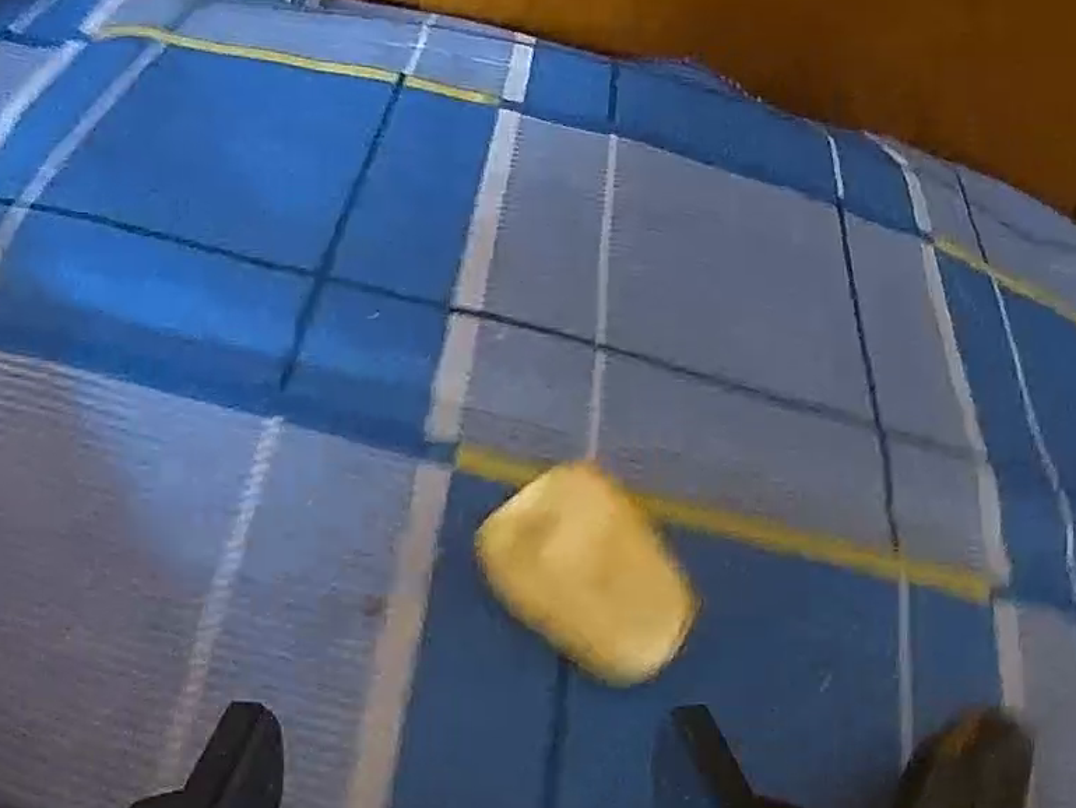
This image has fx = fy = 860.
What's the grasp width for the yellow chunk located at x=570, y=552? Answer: 4.7 cm
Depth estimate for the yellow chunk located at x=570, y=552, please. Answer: 17.2 cm
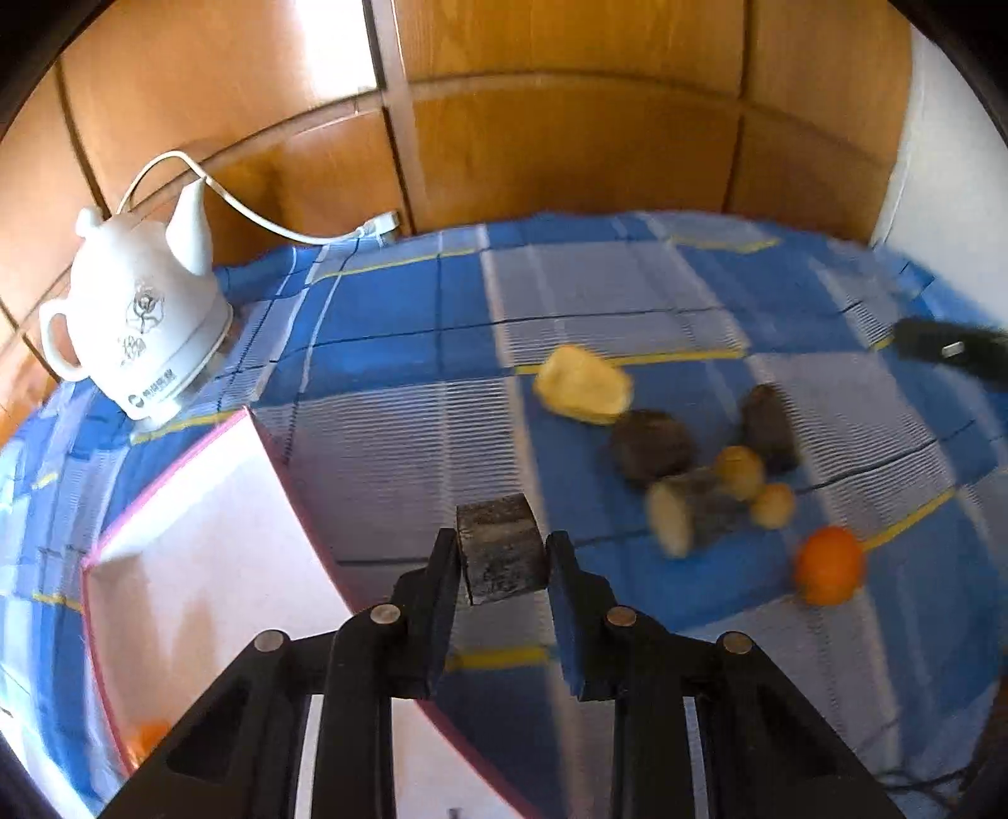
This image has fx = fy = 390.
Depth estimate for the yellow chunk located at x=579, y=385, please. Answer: 19.0 cm
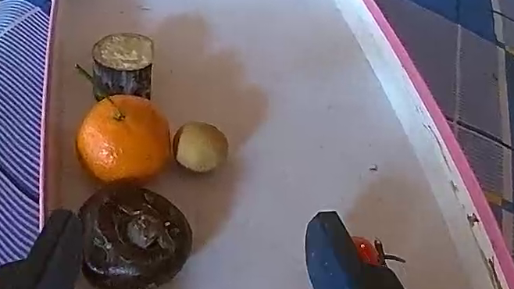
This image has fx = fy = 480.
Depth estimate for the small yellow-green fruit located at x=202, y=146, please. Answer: 20.6 cm
